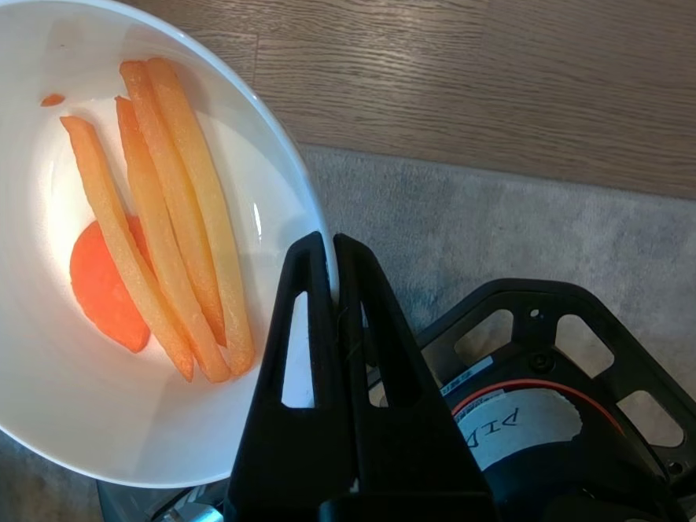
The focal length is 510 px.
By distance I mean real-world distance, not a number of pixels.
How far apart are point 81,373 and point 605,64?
766 mm

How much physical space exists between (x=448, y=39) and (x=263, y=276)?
657mm

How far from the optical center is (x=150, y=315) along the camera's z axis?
140 millimetres

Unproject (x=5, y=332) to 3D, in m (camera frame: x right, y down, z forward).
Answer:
(-0.101, 0.021, 0.138)

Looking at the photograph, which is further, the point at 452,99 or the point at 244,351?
the point at 452,99

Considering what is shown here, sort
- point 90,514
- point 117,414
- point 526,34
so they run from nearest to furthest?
point 117,414
point 526,34
point 90,514

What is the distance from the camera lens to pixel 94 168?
13.8 cm

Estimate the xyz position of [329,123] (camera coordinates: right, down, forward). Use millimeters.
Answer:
(-29, -198, 737)

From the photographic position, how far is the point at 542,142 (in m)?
0.738

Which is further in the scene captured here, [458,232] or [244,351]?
[458,232]

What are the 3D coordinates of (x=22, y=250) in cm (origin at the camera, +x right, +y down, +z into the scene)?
(-10.0, -0.3, 14.5)

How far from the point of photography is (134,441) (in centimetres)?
13.9

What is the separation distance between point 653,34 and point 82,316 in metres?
0.794

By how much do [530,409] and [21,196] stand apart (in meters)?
0.237

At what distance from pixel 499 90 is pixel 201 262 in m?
0.676

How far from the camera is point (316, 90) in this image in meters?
0.727

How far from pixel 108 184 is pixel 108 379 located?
0.060 meters

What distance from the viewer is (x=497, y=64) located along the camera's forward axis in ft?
2.348

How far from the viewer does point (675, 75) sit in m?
0.716

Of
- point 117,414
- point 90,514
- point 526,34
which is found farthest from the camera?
point 90,514

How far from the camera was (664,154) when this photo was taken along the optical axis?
0.739m

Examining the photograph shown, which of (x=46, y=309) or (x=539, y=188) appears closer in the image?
(x=46, y=309)

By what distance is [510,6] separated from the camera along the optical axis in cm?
69.8
